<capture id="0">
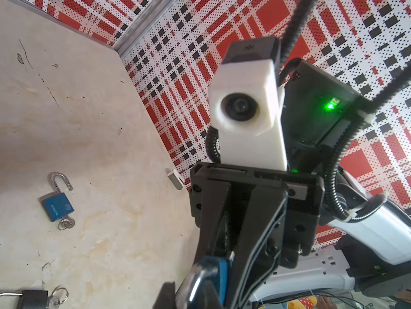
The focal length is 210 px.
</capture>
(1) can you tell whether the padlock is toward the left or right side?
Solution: Left
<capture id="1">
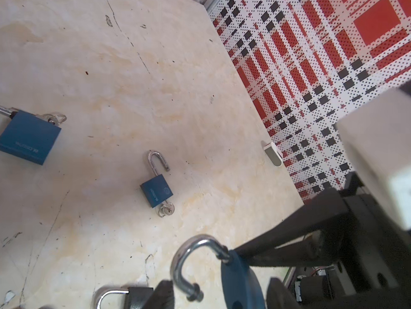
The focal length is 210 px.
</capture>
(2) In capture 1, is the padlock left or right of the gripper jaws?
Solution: Left
